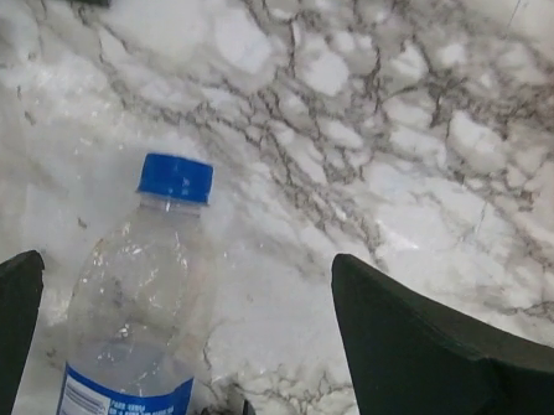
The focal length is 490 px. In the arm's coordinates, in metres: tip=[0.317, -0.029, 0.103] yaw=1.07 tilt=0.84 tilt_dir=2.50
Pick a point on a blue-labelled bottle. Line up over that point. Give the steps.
Blue-labelled bottle: pixel (143, 295)
Going straight down, the gripper lands at: (170, 241)
Error right in the image ≈ -0.012 m
Error up in the image ≈ -0.021 m
Image right, in the arm's axes = (cos(yaw), sin(yaw)) = (cos(1.07), sin(1.07)) = (0.480, 0.877)
Image up, in the arm's axes = (-sin(yaw), cos(yaw)) = (-0.877, 0.480)
Move = error right × image right + error up × image up = -0.012 × (0.480, 0.877) + (-0.021) × (-0.877, 0.480) = (0.013, -0.021) m
Goal = tip + move = (0.317, -0.029) + (0.013, -0.021) = (0.330, -0.050) m
Distance to move = √(0.013² + (-0.021)²) = 0.025 m
Lined up already (within 0.02 m)? 0.025 ≥ 0.02, so no
